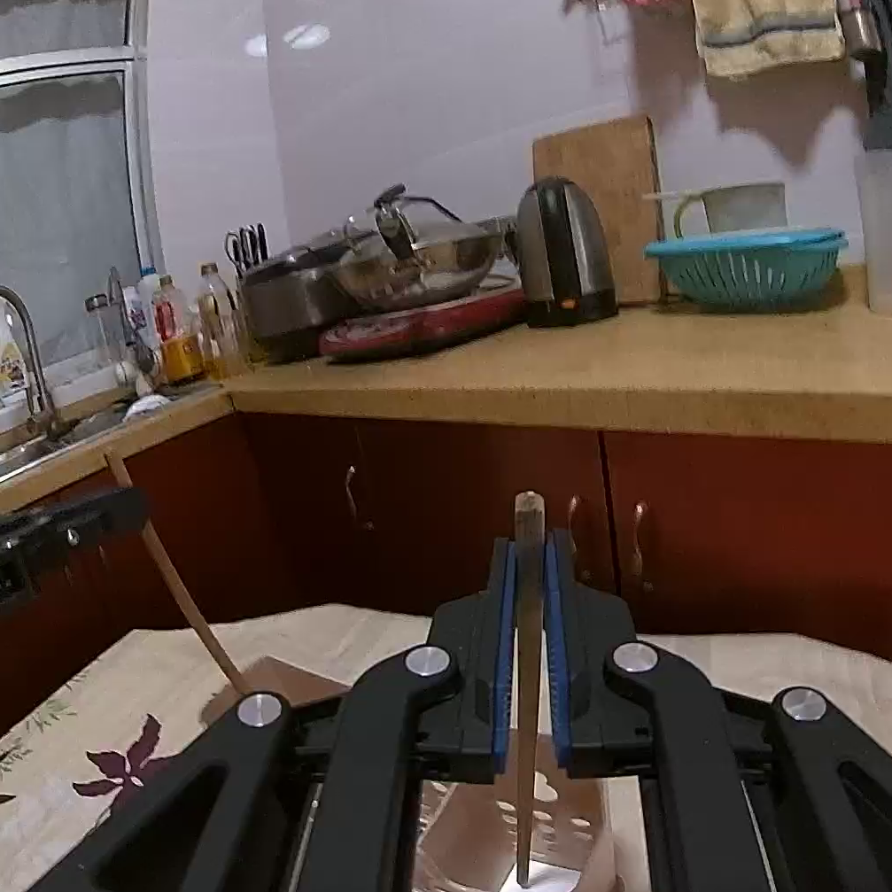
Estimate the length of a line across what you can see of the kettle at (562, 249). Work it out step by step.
True size ≈ 13.6 cm
Endpoints: (518, 256), (605, 244)
Size in the image = √((605 − 518)² + (256 − 244)²) = 88 px
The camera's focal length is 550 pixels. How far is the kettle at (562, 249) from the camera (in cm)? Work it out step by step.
Distance = focal length × true size ÷ size in the image = 550 × 13.6 ÷ 88 = 85.0 cm
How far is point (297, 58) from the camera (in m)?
1.304
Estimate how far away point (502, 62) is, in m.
0.990
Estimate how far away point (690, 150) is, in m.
0.867
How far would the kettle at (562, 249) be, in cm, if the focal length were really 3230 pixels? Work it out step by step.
Distance = focal length × true size ÷ size in the image = 3230 × 13.6 ÷ 88 = 499.2 cm
